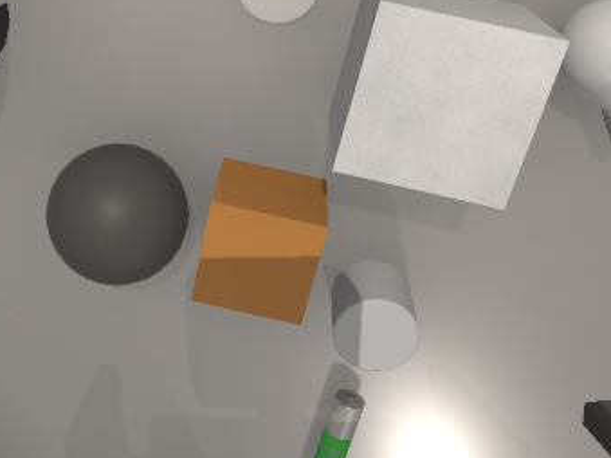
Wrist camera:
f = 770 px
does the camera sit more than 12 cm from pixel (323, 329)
Yes

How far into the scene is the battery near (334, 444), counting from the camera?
28.0 cm

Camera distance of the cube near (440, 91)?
18.6 cm

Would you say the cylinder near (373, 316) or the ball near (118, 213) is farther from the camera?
The cylinder

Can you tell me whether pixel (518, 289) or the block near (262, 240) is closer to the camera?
The block near (262, 240)

